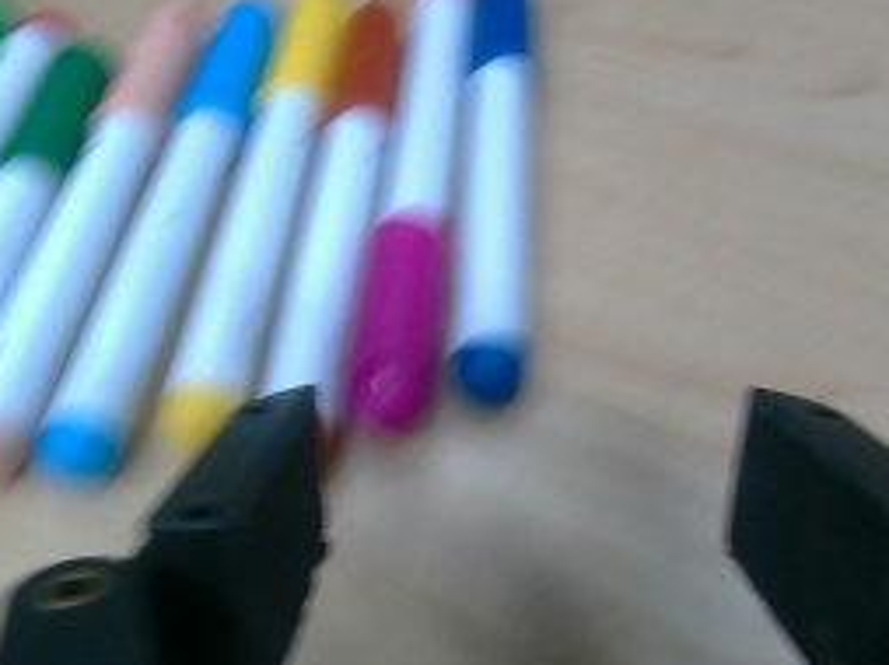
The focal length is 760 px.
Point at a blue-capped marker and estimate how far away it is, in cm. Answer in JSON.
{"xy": [495, 246], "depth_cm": 15.8}
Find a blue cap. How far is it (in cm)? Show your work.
Location: (236, 57)
Opposite edges: (204, 53), (263, 73)
Apparent size = sqrt((263 - 204)^2 + (73 - 53)^2) = 62 px
Actual size ≈ 1.6 cm
Distance from the camera = focal length * actual size / apparent size = 760 * 1.6 / 62 = 19.6 cm
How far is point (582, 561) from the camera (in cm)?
14.0
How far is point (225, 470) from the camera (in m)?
0.078
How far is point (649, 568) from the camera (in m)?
0.139
